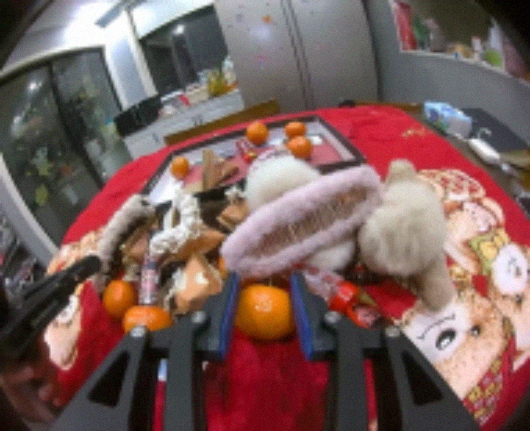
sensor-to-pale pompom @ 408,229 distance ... 9.2 centimetres
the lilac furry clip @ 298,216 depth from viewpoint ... 12.8 centimetres
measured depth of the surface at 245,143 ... 35.9 centimetres
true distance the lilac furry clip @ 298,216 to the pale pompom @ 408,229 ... 6.8 centimetres
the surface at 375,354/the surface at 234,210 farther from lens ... the surface at 234,210
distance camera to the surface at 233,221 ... 18.4 centimetres
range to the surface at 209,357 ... 6.3 centimetres
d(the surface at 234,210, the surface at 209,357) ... 13.5 centimetres
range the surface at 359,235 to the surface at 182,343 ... 11.9 centimetres
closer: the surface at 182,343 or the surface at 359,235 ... the surface at 182,343
